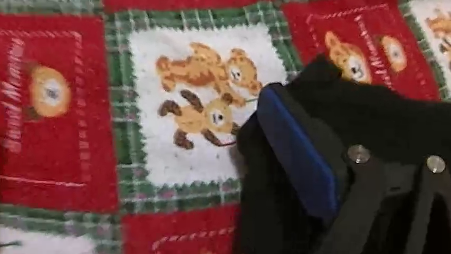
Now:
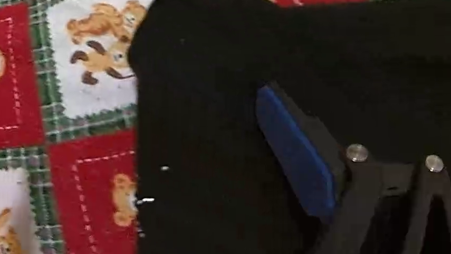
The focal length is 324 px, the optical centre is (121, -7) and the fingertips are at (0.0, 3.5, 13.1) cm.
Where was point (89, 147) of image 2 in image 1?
[176, 223]
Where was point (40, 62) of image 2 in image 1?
[119, 105]
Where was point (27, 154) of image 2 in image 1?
[94, 222]
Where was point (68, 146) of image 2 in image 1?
[150, 219]
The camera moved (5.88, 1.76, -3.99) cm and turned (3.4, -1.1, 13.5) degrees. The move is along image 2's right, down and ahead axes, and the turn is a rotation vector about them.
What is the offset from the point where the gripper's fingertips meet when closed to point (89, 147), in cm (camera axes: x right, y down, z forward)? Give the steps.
In image 1: (176, 223)
Lens distortion: too large to triangulate
Depth by eye ≈ 13.6 cm
Right of the camera ≈ -1.5 cm
Down from the camera ≈ 7.0 cm
From the fingertips = (right, down, depth) − fingertips = (-1.5, 7.0, 13.6) − (0.0, 3.5, 13.1) = (-1.5, 3.5, 0.5) cm
Between the fingers? no
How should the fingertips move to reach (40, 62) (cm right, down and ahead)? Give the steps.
In image 1: (119, 105)
Lens distortion: small
Corrected for the turn = (119, 105) rotated by (-3.4, 1.1, -13.5) degrees = (154, 123)
Parallax in x = 154 − 40 = 114 px
Pixels from centre = 154 − 121 = 33 px
Depth = (focal length × move right − pixels from centre × move ahead) / parallax = (324 × 5.88 − 33 × (-3.99)) / 114 = (1905.12 − (-131.67)) / 114 = 2036.79 / 114 = 17.9 cm
Right of the camera ≈ -4.6 cm
Down from the camera ≈ 3.9 cm
From the fingertips = (right, down, depth) − fingertips = (-4.6, 3.9, 17.9) − (0.0, 3.5, 13.1) = (-4.6, 0.4, 4.8) cm
Between the fingers? no
